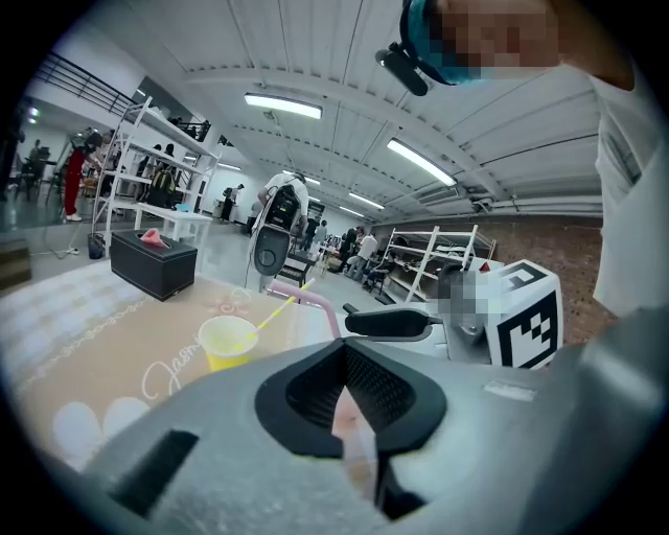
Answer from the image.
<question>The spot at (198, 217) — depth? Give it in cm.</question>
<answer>143.7 cm</answer>
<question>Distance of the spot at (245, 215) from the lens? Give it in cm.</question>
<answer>496.6 cm</answer>
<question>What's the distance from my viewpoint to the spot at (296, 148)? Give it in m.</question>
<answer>3.208 m</answer>
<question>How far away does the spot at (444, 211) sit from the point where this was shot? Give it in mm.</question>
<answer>3380 mm</answer>
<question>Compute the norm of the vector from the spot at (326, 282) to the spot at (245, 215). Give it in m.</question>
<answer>3.972 m</answer>
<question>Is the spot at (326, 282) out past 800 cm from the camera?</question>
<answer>No</answer>
